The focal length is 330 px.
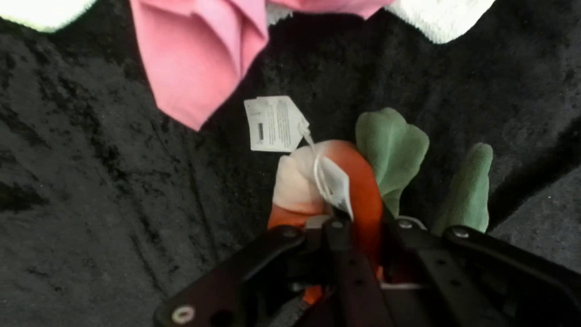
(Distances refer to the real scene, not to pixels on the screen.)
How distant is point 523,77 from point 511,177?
2.73 inches

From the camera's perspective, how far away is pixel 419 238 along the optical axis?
0.12m

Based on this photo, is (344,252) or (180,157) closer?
(344,252)

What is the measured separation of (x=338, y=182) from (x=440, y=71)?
5.03 inches

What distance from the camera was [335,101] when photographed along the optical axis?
215 millimetres

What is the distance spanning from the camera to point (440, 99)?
8.70 inches

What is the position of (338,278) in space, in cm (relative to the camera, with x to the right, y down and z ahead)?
(1.3, 3.1, 9.1)

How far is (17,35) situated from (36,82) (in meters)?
0.03

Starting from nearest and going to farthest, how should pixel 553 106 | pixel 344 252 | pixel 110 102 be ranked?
pixel 344 252 → pixel 110 102 → pixel 553 106

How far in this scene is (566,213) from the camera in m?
0.25

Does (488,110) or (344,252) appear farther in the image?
(488,110)

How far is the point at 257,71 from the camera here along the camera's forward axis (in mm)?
206

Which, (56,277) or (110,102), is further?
(56,277)

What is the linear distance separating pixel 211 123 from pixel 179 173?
1.57 inches

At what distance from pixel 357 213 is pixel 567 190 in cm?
20.5

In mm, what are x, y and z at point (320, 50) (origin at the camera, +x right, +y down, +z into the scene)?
(17, -71, 206)

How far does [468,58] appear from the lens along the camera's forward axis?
0.21 metres

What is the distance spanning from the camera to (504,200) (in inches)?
9.61

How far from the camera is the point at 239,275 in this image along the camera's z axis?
0.10 m

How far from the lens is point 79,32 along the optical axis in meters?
0.19

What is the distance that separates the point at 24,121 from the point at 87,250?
91 millimetres

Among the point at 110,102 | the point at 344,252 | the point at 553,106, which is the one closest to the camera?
the point at 344,252

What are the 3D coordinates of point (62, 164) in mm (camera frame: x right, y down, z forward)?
(-145, -1, 210)
